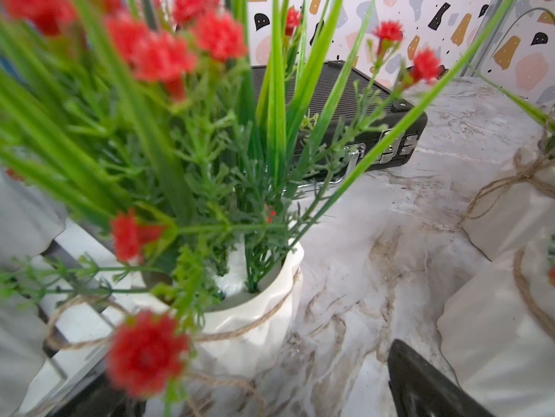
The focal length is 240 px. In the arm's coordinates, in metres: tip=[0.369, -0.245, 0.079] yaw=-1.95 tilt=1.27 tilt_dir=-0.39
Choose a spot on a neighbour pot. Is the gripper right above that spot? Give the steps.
Neighbour pot: at (524, 376)
Going straight down, the gripper lands at: (265, 391)
Offset right in the image ≈ 0.131 m
Offset up in the image ≈ 0.001 m
Image right, in the arm's axes = (cos(yaw), sin(yaw)) = (cos(-1.95), sin(-1.95)) = (-0.370, -0.929)
Image up, in the arm's axes = (-sin(yaw), cos(yaw)) = (0.929, -0.370)
Move = offset right · image right + offset up · image up = 0.131 · (-0.370, -0.929) + 0.001 · (0.929, -0.370) = (-0.048, -0.122) m
New position = tip + move = (0.369, -0.245) + (-0.048, -0.122) = (0.321, -0.367) m
Length of the move = √((-0.048)² + (-0.122)²) = 0.131 m
Lined up (within 0.02 m)? 0.131 ≥ 0.02, so no
